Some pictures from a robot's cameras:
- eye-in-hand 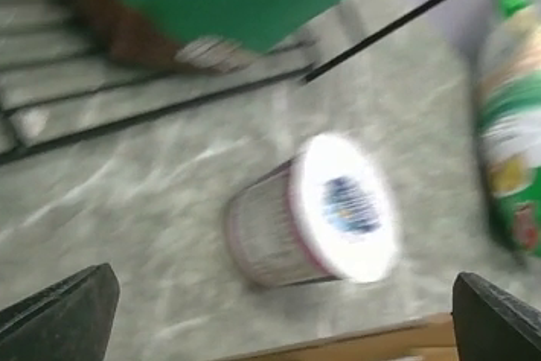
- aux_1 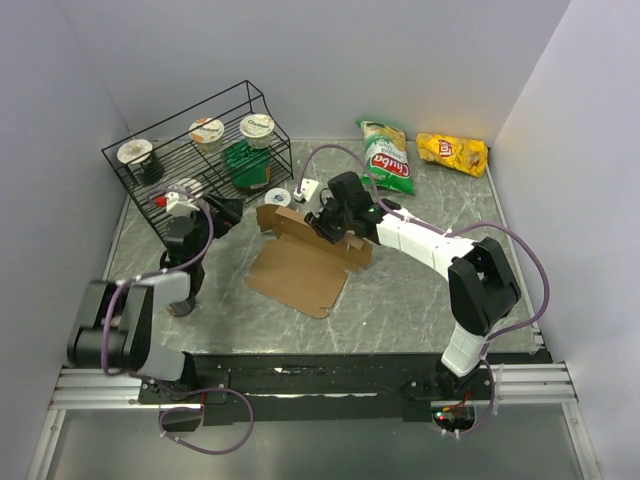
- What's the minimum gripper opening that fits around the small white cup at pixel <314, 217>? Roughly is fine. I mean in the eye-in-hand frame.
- Approximately 3 in.
